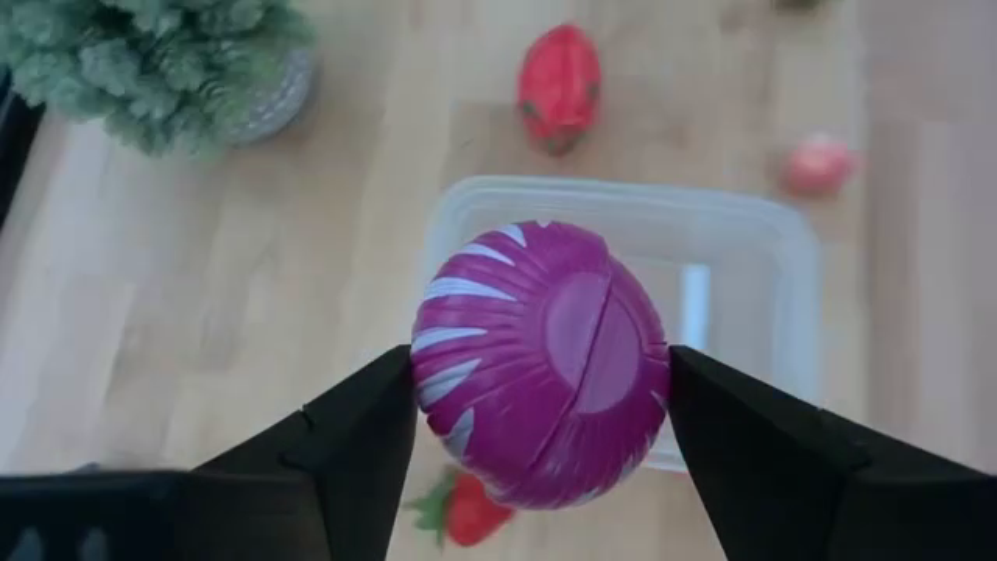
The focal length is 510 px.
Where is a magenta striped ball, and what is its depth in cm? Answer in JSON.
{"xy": [541, 349], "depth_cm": 8.5}
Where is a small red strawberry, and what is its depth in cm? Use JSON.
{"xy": [458, 511], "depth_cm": 23.8}
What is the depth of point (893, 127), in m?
0.275
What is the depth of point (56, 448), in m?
0.299
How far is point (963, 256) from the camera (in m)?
0.256
